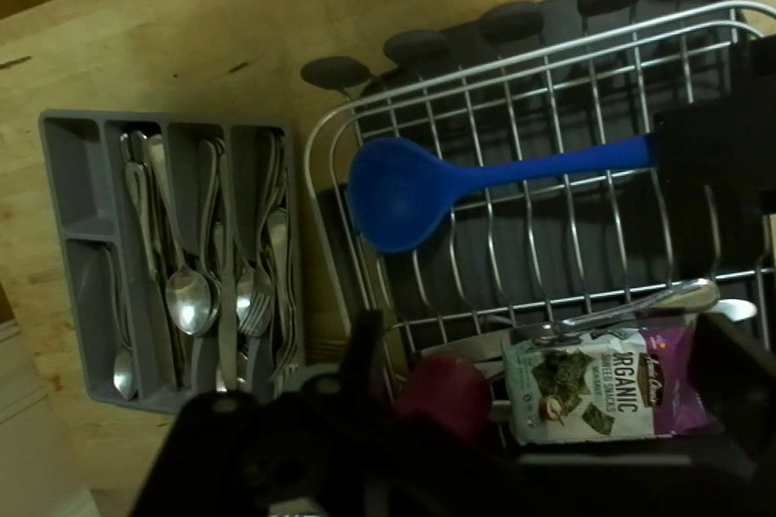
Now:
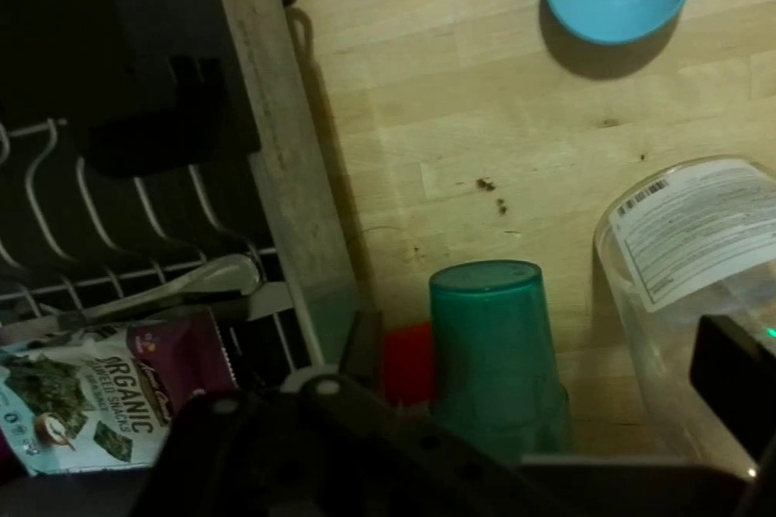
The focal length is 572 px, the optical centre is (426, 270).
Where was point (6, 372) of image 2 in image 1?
[539, 362]
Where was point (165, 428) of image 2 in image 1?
[648, 409]
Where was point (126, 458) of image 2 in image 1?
[607, 432]
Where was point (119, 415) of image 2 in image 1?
[609, 398]
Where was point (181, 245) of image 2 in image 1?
[671, 271]
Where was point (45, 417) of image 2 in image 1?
[549, 398]
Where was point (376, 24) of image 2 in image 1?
out of view
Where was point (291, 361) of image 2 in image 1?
hidden
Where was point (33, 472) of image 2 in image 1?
[523, 441]
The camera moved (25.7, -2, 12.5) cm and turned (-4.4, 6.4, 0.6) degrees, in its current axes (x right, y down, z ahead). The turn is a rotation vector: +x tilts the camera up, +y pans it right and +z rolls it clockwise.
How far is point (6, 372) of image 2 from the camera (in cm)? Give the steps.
Match in image 1: (539, 362)
Lens distortion: small
Without the rotation = (539, 362) rotated by (4.4, -6.4, -0.6) degrees = (474, 315)
Shift in x = 474 - 6 = 468 px
Pixels from centre = 474 - 426 = 48 px
Depth = (focal length * move right - pixels from centre * move ahead) / shift = (572 * 25.7 - 48 * 12.5) / 468 = (14700.4 - 600) / 468 = 14100.4 / 468 = 30.1 cm
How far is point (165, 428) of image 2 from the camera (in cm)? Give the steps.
Match in image 1: (648, 409)
Lens distortion: small
Without the rotation = (648, 409) rotated by (4.4, -6.4, -0.6) degrees = (576, 357)
Shift in x = 576 - 165 = 411 px
Pixels from centre = 576 - 426 = 150 px
Depth = (focal length * move right - pixels from centre * move ahead) / shift = (572 * 25.7 - 150 * 12.5) / 411 = (14700.4 - 1875) / 411 = 12825.4 / 411 = 31.2 cm
